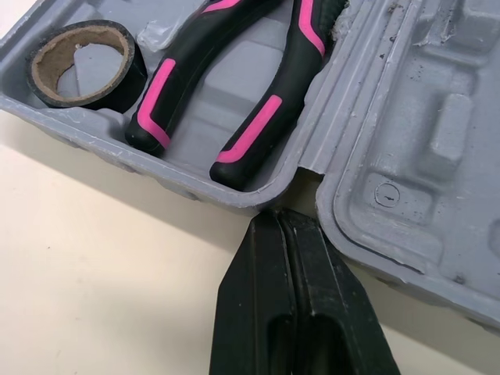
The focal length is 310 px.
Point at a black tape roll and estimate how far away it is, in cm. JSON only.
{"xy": [82, 62], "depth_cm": 11.9}
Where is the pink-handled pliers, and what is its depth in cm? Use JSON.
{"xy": [262, 119], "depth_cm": 9.2}
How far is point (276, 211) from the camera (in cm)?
9.3
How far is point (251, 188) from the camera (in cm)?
9.3
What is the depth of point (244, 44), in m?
0.117
